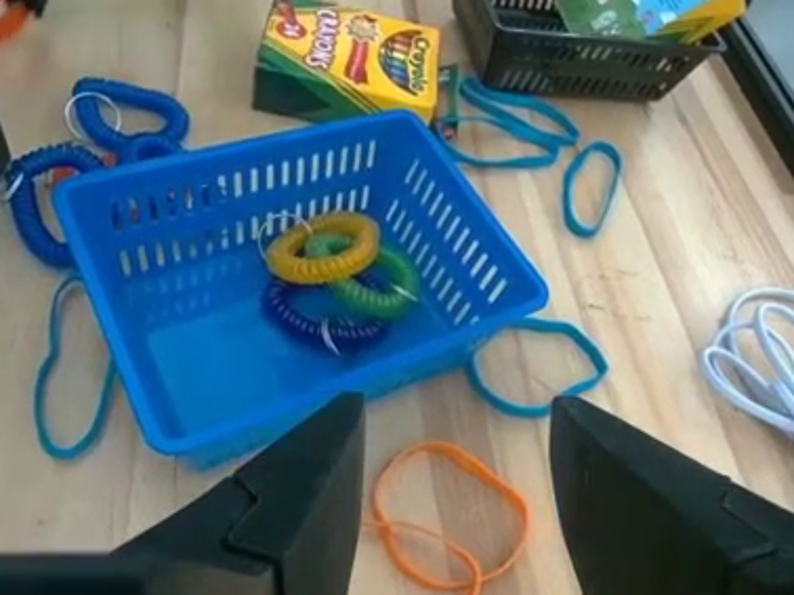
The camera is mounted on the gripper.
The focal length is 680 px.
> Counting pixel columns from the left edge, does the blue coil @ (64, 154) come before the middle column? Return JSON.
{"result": "yes"}
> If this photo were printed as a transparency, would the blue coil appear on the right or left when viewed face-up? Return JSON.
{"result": "left"}
